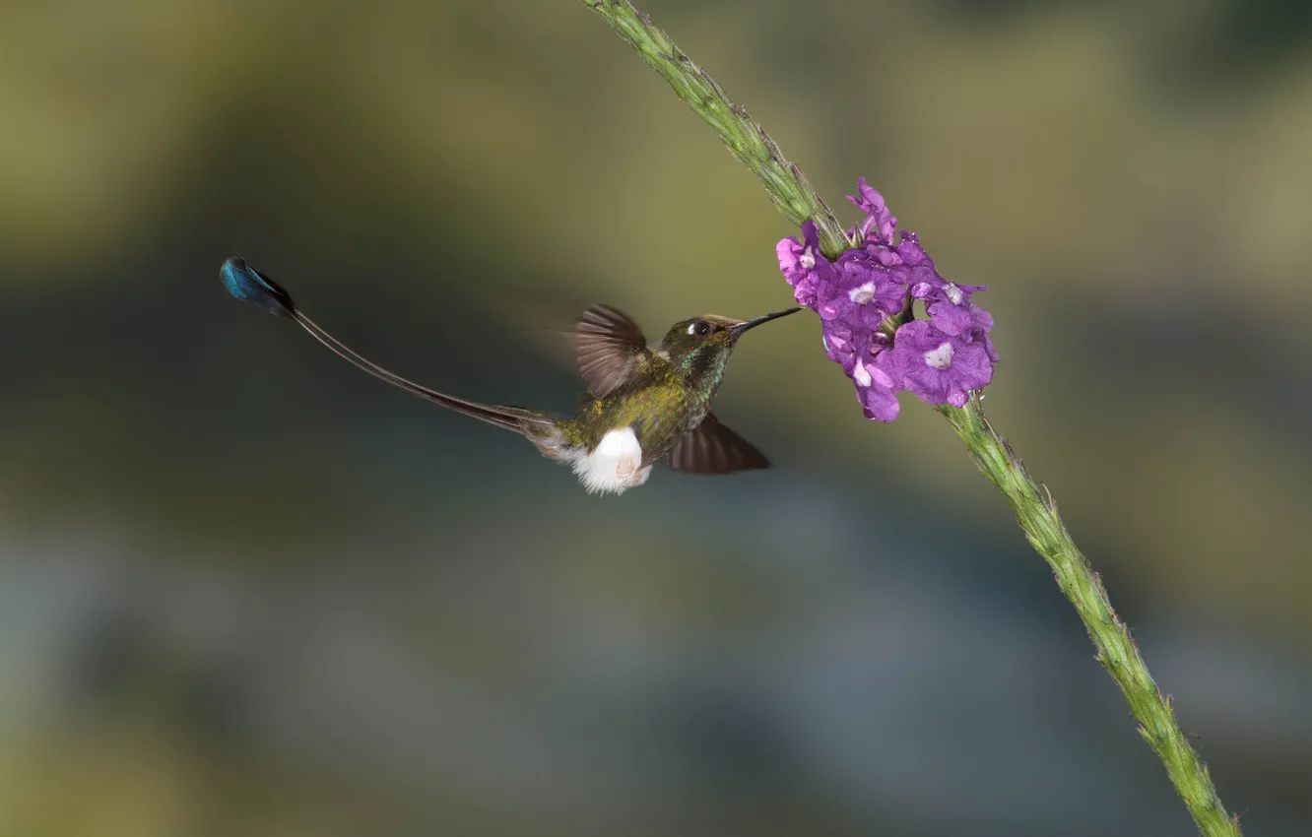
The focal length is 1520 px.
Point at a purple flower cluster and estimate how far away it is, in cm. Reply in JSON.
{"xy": [891, 300], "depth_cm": 26.4}
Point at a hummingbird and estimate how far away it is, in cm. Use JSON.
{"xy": [613, 402], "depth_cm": 33.5}
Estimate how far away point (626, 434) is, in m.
0.33
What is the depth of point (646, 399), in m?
0.33
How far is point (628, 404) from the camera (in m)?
0.33
